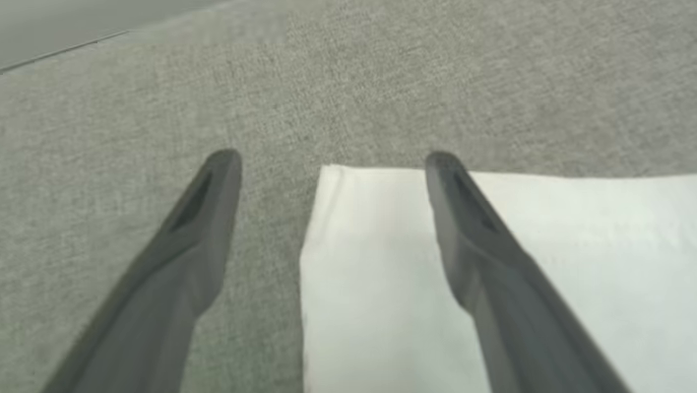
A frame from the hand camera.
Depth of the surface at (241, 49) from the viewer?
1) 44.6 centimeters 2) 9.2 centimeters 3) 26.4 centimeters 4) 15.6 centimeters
4
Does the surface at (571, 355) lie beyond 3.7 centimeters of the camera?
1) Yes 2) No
1
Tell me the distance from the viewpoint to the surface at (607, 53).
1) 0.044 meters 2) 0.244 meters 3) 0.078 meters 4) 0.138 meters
4
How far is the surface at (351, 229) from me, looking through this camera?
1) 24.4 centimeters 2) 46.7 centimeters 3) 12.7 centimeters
3
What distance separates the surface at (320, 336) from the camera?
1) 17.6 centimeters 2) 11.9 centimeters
2
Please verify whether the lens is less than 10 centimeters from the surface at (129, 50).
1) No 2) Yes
1
